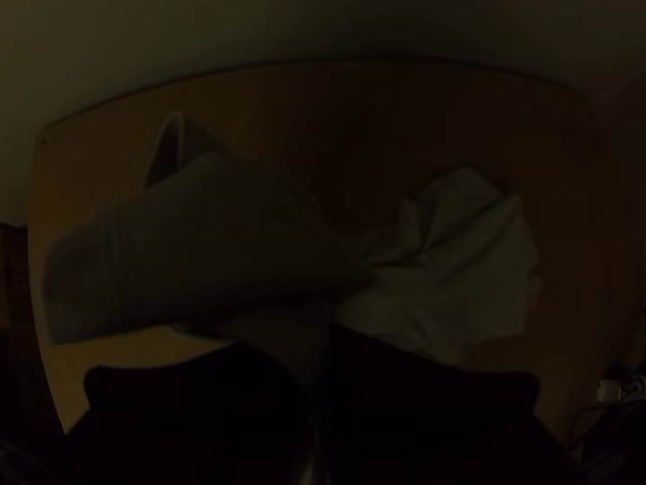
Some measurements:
Given the spot at pixel (x=524, y=115) and the spot at pixel (x=152, y=13), the farther one from the lens is the spot at pixel (x=524, y=115).
Measured point to point, the spot at pixel (x=527, y=242) and the spot at pixel (x=271, y=76) are 438 millimeters apart.
The picture puts the spot at pixel (x=49, y=198) at a depth of 297 millimeters.
A straight line from the spot at pixel (x=422, y=233) to the spot at pixel (x=49, y=198) would be 495 millimeters long.
The spot at pixel (x=380, y=251) is at a depth of 342 millimeters.
The spot at pixel (x=271, y=76) appears at a camera distance of 384 millimeters.
From where the picture was taken, the spot at pixel (x=527, y=242) is about 387 millimeters away.
Relative to the camera, the spot at pixel (x=422, y=233) sits at a depth of 355 millimeters.
